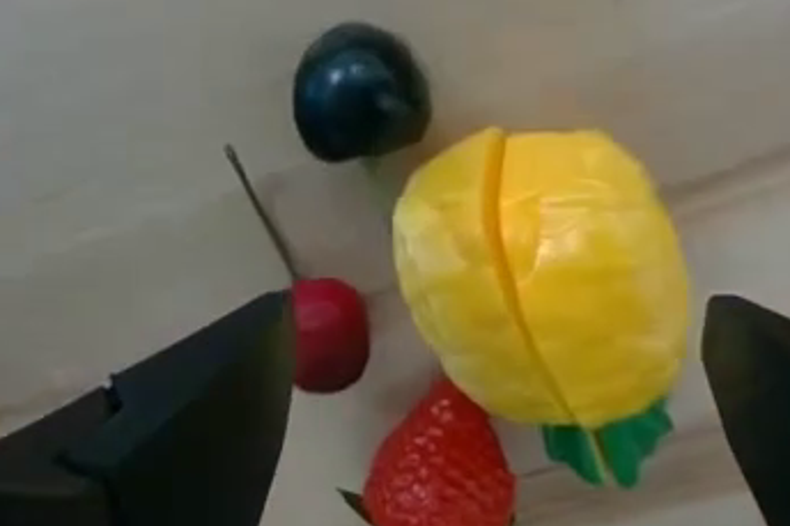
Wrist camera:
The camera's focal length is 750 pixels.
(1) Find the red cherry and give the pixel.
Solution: 327,334
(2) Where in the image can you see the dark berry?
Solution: 361,95
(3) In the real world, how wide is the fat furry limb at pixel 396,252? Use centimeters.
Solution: No fat furry limb in view, so I can't say.
